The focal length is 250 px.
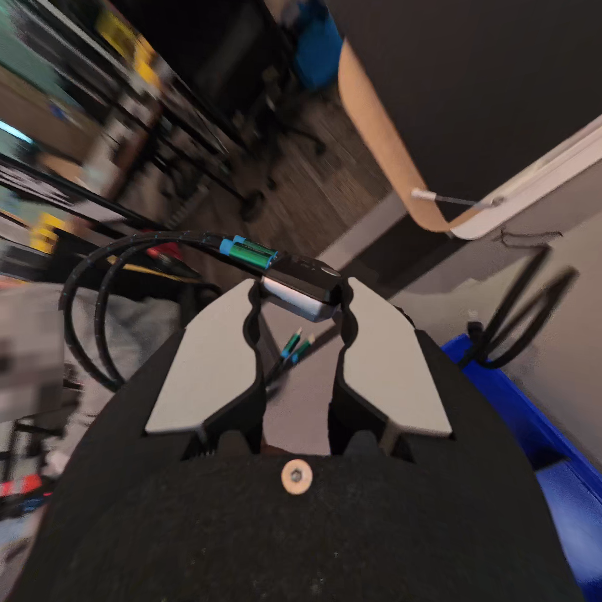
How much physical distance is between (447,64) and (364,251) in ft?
1.011

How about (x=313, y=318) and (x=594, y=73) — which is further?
(x=594, y=73)

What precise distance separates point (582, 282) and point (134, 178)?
258.2 cm

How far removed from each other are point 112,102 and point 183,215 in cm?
131.3

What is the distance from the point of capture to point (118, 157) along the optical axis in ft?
5.643

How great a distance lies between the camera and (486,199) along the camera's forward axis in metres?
0.290

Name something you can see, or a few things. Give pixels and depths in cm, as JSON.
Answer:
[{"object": "small switch", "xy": [301, 286], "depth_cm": 12.3}, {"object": "grey table", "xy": [564, 364], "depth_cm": 31.9}]

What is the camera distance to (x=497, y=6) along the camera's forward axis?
212 mm

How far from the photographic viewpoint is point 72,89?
207.5 cm

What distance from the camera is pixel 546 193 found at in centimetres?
36.7

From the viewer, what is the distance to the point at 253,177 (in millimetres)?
1940

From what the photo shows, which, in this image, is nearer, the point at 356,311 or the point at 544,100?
the point at 356,311

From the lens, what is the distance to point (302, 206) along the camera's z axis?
1582 millimetres

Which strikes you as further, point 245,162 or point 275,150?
point 245,162

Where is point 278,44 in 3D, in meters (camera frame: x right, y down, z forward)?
(-0.106, -1.234, 1.215)

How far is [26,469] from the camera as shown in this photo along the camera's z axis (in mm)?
2369

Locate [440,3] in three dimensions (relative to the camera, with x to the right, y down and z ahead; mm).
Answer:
(117, -249, 212)

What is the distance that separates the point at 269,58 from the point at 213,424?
5.585 feet
